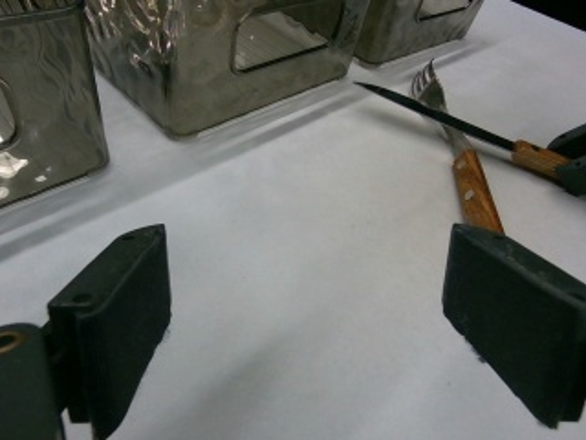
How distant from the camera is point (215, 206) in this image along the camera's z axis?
18.8 cm

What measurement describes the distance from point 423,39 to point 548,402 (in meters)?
0.32

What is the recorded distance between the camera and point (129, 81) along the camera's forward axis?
217 millimetres

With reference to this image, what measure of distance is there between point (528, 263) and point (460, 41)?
366 millimetres

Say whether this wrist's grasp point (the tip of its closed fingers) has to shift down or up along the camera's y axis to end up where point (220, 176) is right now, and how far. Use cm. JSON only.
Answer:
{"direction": "up", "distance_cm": 3.0}

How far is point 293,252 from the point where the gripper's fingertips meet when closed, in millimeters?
65

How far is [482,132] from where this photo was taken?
0.818 feet

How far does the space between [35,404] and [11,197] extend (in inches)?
5.77

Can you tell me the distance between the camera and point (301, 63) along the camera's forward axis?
240 mm

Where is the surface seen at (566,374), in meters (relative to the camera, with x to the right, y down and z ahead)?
(0.045, 0.026, 0.067)

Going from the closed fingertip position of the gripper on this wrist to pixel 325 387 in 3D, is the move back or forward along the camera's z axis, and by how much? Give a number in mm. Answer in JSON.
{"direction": "forward", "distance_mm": 27}

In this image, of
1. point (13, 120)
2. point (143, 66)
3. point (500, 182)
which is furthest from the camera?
point (500, 182)

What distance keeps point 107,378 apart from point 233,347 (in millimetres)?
83

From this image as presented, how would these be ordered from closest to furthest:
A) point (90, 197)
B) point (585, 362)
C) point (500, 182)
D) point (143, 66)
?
point (585, 362) < point (90, 197) < point (143, 66) < point (500, 182)

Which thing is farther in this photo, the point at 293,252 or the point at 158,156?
the point at 158,156

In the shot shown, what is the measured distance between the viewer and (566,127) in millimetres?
304

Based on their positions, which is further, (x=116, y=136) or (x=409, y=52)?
(x=409, y=52)

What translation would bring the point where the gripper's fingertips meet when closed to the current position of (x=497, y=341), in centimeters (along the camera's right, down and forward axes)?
(3.6, 1.7, -3.2)

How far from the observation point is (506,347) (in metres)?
0.08

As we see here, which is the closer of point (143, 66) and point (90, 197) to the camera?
point (90, 197)

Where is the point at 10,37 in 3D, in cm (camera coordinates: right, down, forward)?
(-9.2, -5.9, 12.4)

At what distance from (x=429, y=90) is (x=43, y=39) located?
228 mm

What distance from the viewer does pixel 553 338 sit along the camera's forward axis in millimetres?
68

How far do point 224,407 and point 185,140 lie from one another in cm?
14.0

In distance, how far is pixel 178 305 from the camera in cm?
15.1

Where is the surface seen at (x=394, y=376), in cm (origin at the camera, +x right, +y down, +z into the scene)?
(3.7, 5.8, 14.8)

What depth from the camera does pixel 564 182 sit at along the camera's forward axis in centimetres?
23.8
